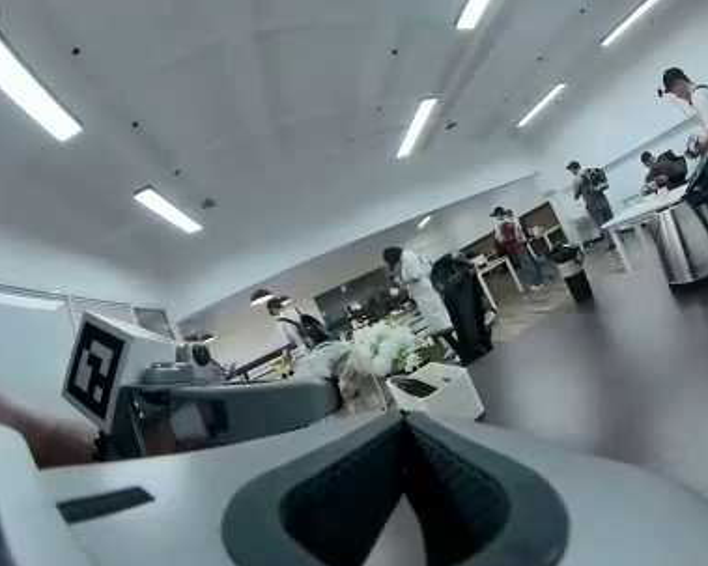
Q: Judge whether the point at (x=169, y=253) lies more than 5.8 m away from the camera. Reply YES or NO.
A: NO
Q: Work out how far the point at (x=671, y=346) is from the camera's viewpoint. Roughly is fine.
A: 0.3 m
Q: Distance between the point at (x=395, y=14) and the point at (x=395, y=66) please
Roughly is fine.
A: 0.8 m
Q: How much extra distance from the camera does the point at (x=189, y=176) have compared with the point at (x=395, y=14)? Roughly is fine.
A: 1.6 m
Q: Looking at this photo, what's the depth of the point at (x=256, y=256)? Roughly is fine.
A: 4.7 m
